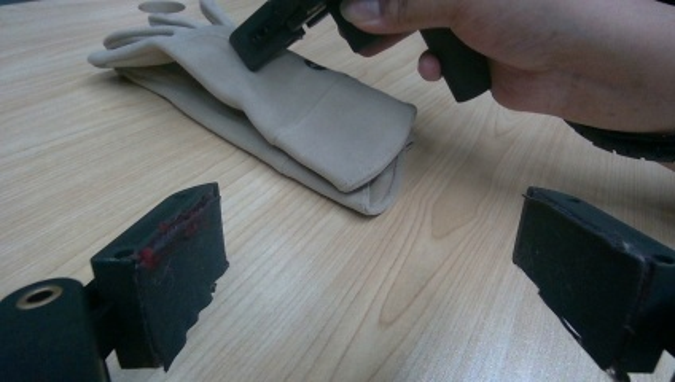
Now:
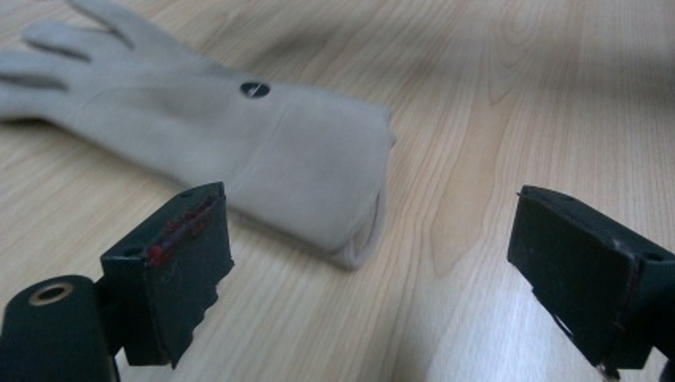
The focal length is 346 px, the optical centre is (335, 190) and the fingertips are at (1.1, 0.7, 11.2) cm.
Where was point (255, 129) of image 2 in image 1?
[308, 91]
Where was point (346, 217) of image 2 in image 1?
[364, 167]
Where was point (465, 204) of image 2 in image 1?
[464, 195]
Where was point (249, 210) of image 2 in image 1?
[291, 149]
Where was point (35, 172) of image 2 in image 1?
[124, 116]
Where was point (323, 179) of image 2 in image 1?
[353, 138]
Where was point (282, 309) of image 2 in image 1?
[305, 235]
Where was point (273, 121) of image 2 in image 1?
[322, 88]
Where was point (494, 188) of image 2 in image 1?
[490, 190]
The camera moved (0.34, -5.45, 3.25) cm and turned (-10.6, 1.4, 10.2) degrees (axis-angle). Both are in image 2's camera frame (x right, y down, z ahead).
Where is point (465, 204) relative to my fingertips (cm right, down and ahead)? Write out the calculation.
Same point in image 1: (464, 195)
Lens distortion: small
Without the rotation = (464, 195) rotated by (10.6, -1.4, -10.2) degrees = (450, 108)
Shift in y = 108 - 204 = -96 px
Pixels from centre = 108 - 190 = -82 px
Depth = (focal length · move down - pixels from centre · move ahead) / shift = (346 · (-5.45) - (-82) · 3.25) / (-96) = (-1885.7 - (-266.5)) / (-96) = -1619.2 / (-96) = 16.9 cm
Right of the camera = (x - centre x) · depth / focal length = (465 - 335) · 16.9 / 346 = 6.3 cm
Down from the camera = (y - centre y) · depth / focal length = (204 - 190) · 16.9 / 346 = 0.7 cm
Offset = (right, down, depth) - fingertips = (6.3, 0.7, 16.9) - (1.1, 0.7, 11.2) = (5.2, 0.0, 5.7) cm
Would closing now pinch that exact spot? no
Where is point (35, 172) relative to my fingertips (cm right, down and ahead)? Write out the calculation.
Same point in image 1: (124, 116)
Lens distortion: small
Without the rotation = (124, 116) rotated by (10.6, -1.4, -10.2) degrees = (85, 87)
Shift in y = 87 - 172 = -85 px
Pixels from centre = 87 - 190 = -103 px
Depth = (focal length · move down - pixels from centre · move ahead) / shift = (346 · (-5.45) - (-103) · 3.25) / (-85) = (-1885.7 - (-334.75)) / (-85) = -1550.95 / (-85) = 18.2 cm
Right of the camera ≈ -16.0 cm
Down from the camera ≈ -1.0 cm
Offset = (right, down, depth) - fingertips = (-16.0, -1.0, 18.2) - (1.1, 0.7, 11.2) = (-17.1, -1.7, 7.0) cm
Would closing now pinch that exact spot? no
